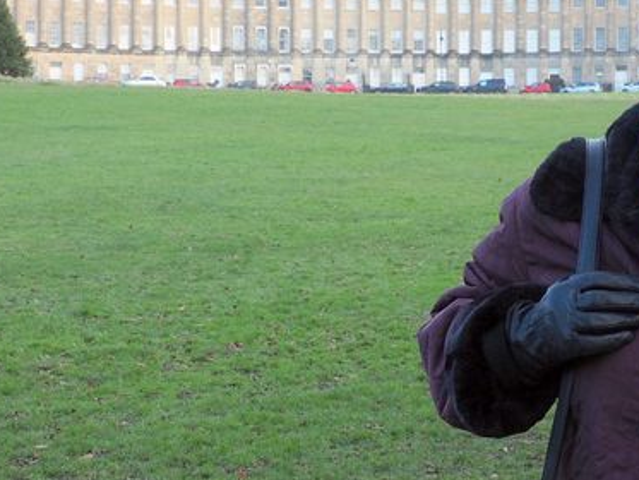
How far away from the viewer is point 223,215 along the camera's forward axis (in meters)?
19.5

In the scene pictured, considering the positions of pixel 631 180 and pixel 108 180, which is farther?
pixel 108 180

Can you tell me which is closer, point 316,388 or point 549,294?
point 549,294

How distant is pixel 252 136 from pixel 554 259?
101 ft

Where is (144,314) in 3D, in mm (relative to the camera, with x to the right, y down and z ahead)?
(-1609, 684, 12877)

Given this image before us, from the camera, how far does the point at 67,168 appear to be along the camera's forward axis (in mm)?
25796

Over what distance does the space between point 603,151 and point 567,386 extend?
53 centimetres

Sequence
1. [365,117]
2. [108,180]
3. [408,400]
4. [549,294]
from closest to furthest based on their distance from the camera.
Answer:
[549,294]
[408,400]
[108,180]
[365,117]

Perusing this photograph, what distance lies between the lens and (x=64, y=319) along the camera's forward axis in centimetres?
1263

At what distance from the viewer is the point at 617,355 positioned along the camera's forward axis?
2867 mm

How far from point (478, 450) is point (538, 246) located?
5885 millimetres

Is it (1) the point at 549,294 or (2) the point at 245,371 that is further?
(2) the point at 245,371

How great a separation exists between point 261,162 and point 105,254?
445 inches

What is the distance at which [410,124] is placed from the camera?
3940 cm

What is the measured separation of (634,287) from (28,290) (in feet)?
38.5

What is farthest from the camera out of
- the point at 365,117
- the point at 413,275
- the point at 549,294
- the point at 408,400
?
the point at 365,117

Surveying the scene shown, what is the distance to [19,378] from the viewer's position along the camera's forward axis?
420 inches

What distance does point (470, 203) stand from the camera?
2061cm

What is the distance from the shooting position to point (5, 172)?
25240 millimetres

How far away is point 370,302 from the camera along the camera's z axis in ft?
43.9

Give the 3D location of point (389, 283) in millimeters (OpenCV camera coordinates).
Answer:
(730, 452, 14314)

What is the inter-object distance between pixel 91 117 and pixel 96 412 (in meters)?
31.1

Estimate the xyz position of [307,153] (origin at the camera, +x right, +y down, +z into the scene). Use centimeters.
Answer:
(-25, -183, 2909)
